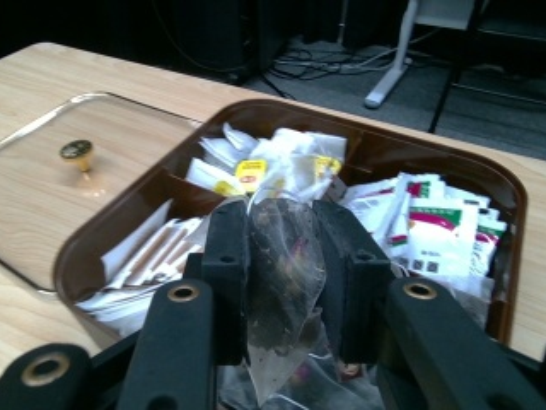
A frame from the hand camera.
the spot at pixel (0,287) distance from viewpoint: 27.8 cm
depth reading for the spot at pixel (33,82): 52.0 cm
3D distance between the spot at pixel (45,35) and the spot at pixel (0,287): 131.0 cm
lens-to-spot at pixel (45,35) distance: 124.3 cm
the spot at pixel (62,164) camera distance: 38.6 cm
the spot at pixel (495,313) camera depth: 21.6 cm
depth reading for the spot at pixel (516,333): 26.4 cm
